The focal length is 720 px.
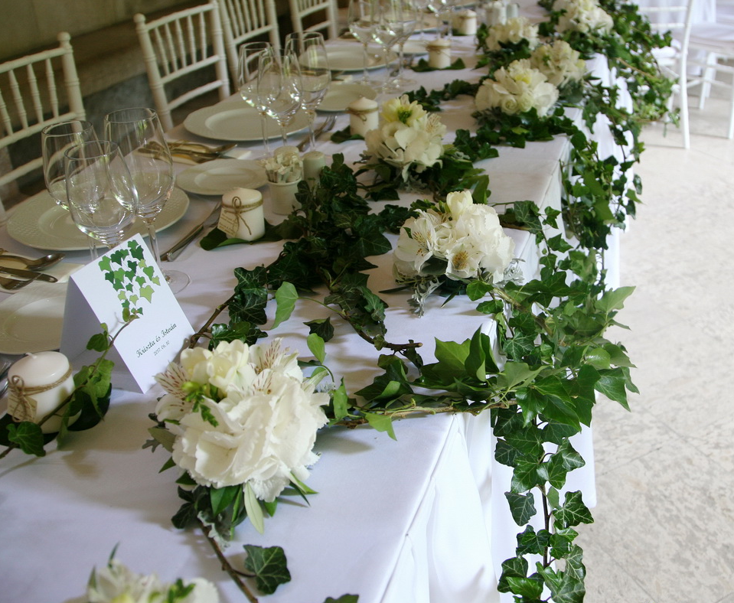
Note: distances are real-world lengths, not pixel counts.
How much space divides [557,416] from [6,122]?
172 cm

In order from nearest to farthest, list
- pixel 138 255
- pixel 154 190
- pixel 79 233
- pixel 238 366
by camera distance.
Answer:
pixel 238 366 < pixel 138 255 < pixel 154 190 < pixel 79 233

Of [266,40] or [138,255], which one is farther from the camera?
[266,40]

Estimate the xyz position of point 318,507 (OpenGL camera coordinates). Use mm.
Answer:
(-47, -200, -706)

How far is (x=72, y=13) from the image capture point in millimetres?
4544

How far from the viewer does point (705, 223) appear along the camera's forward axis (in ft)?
10.6

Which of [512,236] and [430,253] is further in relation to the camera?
[512,236]

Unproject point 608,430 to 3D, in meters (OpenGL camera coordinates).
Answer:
(0.68, -0.36, -2.09)

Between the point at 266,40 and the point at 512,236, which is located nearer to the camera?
the point at 512,236

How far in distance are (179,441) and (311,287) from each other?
1.45 feet

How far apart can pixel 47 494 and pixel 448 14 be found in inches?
101

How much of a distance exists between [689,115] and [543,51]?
10.6 ft

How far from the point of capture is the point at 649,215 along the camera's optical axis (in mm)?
3306

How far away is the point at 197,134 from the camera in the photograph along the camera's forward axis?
1.72 m

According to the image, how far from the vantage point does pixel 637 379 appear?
2.26 meters

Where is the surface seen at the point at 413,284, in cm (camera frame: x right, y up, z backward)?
(7, 3, -105)

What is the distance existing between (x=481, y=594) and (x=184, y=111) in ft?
15.1

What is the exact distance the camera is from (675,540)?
174cm

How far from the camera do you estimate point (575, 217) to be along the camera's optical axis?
5.22ft

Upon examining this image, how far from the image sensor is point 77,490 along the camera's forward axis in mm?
736

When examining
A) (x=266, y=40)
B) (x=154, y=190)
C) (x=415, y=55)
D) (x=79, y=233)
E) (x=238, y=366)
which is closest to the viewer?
(x=238, y=366)

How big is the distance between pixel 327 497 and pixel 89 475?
0.26 meters

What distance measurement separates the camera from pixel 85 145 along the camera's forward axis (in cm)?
93
